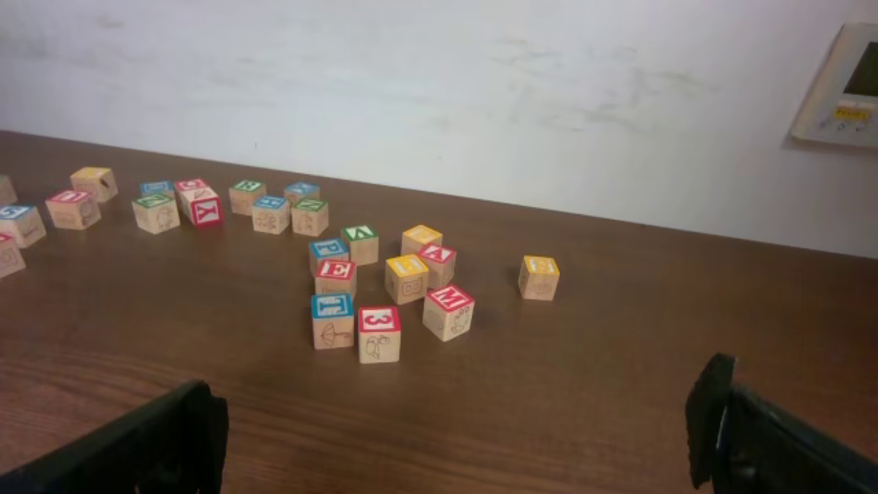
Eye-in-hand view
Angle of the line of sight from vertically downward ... 60 degrees
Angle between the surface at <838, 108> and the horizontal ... 88 degrees
